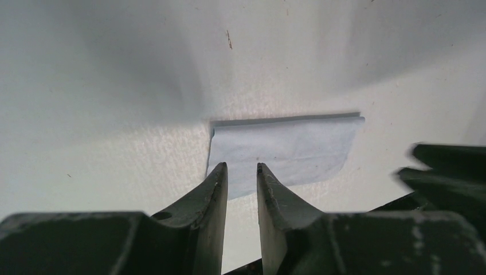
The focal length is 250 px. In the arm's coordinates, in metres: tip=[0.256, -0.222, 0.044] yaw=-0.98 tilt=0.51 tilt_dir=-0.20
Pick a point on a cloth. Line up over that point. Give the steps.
Cloth: at (302, 146)
Going straight down, the gripper lands at: (223, 139)
Gap right in the picture ~ 0.070 m
Gap up in the picture ~ -0.022 m
Picture right, in the arm's axes = (cos(yaw), sin(yaw)) = (cos(-0.98), sin(-0.98)) = (0.557, -0.830)
Picture up, in the arm's axes = (-sin(yaw), cos(yaw)) = (0.830, 0.557)
Move = gap right * picture right + gap up * picture up = 0.070 * (0.557, -0.830) + (-0.022) * (0.830, 0.557) = (0.021, -0.070) m
New position = tip + move = (0.256, -0.222) + (0.021, -0.070) = (0.277, -0.292) m
Distance to move = sqrt(0.021**2 + (-0.070)**2) = 0.073 m
Lined up already (within 0.02 m)? 0.073 >= 0.02, so no
